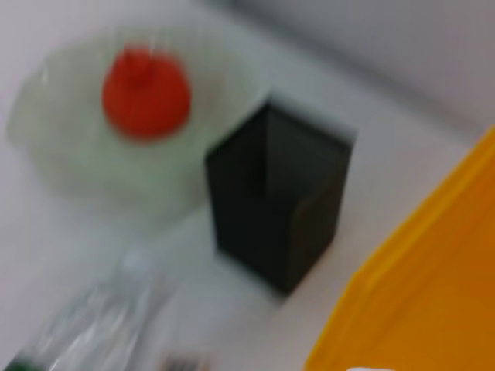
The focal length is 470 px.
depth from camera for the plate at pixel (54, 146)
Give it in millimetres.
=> 435 millimetres
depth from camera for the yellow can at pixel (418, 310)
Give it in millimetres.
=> 346 millimetres
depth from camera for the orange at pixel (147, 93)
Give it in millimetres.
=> 433 millimetres
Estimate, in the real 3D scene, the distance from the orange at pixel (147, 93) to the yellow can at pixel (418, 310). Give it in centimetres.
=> 29.4 centimetres
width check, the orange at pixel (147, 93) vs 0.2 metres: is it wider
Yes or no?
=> no
